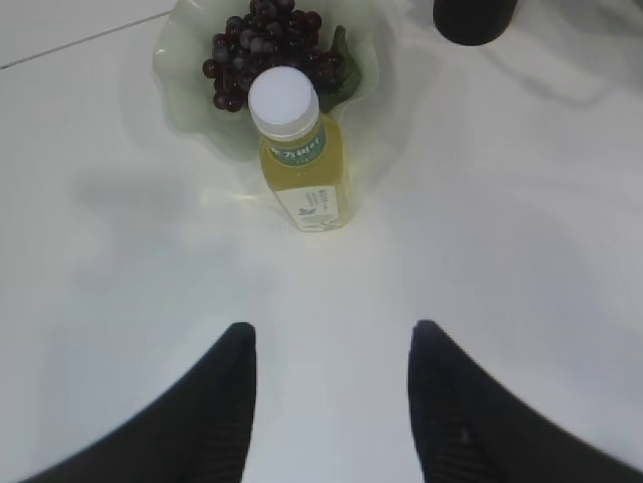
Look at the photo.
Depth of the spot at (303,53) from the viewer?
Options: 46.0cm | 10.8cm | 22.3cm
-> 46.0cm
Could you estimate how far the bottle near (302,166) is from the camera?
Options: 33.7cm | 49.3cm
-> 33.7cm
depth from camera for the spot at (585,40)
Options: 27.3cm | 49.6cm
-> 49.6cm
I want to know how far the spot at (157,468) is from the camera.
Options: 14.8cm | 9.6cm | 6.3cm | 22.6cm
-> 6.3cm
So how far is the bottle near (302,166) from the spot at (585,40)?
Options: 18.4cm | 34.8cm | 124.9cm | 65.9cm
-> 34.8cm
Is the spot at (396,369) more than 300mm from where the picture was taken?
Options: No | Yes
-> Yes
